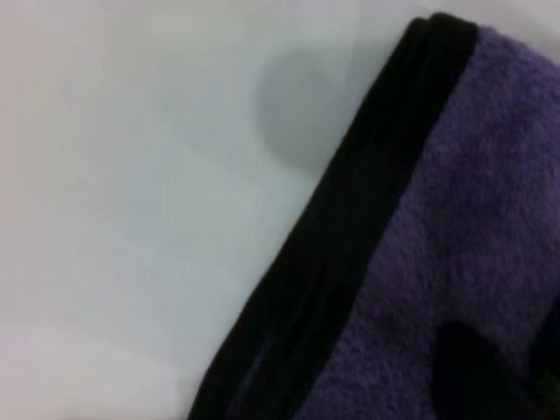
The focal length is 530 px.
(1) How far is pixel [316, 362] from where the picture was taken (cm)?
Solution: 13.0 centimeters
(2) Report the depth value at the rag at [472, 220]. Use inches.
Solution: 5.0 inches
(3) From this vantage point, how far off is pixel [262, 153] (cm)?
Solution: 12.7 centimeters
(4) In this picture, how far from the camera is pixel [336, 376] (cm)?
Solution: 12.9 centimeters
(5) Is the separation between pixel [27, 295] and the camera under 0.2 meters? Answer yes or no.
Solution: yes
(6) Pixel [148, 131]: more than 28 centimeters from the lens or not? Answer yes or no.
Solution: no
